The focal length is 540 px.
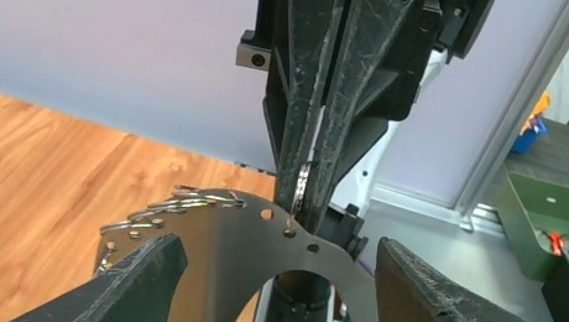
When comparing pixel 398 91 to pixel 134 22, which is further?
pixel 134 22

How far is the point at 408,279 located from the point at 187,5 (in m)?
0.757

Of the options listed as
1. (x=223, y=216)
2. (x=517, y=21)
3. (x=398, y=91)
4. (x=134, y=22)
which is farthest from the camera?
(x=134, y=22)

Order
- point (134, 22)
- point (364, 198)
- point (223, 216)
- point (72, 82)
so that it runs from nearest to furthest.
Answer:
point (223, 216), point (364, 198), point (134, 22), point (72, 82)

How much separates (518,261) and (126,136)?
635 mm

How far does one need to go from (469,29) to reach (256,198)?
18.06 inches

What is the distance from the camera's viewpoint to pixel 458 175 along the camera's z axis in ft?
2.890

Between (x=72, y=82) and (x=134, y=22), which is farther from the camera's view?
(x=72, y=82)

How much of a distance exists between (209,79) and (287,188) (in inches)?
28.16

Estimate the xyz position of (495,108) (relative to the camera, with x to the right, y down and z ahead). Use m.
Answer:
(0.317, -0.078, 0.813)

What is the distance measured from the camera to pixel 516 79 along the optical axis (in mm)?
786

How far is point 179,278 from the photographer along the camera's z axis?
0.151 metres

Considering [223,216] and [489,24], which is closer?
[223,216]

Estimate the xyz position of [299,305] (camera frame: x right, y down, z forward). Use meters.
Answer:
(0.018, 0.168, 0.615)

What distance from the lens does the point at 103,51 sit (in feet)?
2.802

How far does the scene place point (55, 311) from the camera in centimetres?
8.9

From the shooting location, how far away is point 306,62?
16.8 cm

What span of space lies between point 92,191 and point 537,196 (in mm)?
733

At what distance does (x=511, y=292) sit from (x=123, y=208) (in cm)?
55.4

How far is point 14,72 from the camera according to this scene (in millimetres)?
893

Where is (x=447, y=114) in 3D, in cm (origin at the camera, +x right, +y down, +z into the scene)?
(24.9, -7.0, 82.7)

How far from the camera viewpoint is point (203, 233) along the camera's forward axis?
0.158 metres

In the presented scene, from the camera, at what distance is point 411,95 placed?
214 millimetres
